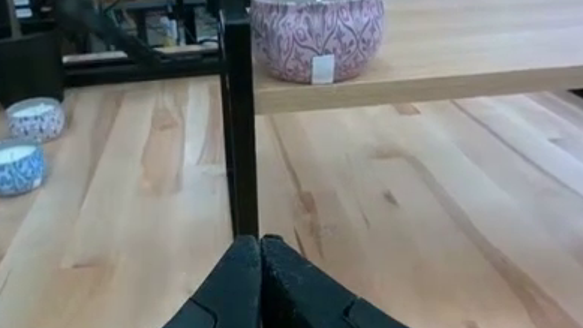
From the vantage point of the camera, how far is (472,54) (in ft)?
0.858

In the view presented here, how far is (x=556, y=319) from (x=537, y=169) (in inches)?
7.40

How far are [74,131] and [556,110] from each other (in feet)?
1.758

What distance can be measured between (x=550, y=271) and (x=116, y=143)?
40.8cm

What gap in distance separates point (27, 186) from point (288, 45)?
0.324 metres

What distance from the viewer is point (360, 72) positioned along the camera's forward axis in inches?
9.10

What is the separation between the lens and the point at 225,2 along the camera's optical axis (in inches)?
9.30

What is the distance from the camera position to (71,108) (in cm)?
60.7

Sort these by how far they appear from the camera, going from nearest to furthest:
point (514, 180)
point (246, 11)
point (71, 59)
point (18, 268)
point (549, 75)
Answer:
point (246, 11)
point (549, 75)
point (18, 268)
point (514, 180)
point (71, 59)

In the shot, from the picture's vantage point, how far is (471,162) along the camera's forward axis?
46.9cm

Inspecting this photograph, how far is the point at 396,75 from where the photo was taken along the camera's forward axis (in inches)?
9.28

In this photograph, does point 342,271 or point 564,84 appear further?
point 342,271

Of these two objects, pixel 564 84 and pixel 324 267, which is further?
pixel 324 267

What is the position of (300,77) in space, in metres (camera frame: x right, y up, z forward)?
(0.003, 0.038, 0.221)

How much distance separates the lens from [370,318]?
0.233ft

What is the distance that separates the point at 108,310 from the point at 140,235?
0.265 ft

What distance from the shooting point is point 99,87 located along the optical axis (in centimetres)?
67.7

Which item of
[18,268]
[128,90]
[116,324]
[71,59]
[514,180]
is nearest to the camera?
[116,324]

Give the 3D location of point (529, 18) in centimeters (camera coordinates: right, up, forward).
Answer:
(14.4, 8.9, 32.6)

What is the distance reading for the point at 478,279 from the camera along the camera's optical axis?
0.330 m

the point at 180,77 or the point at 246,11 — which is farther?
the point at 180,77

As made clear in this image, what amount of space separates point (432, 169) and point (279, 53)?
0.916ft

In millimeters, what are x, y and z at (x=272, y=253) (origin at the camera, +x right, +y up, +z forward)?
(-4, -18, 95)
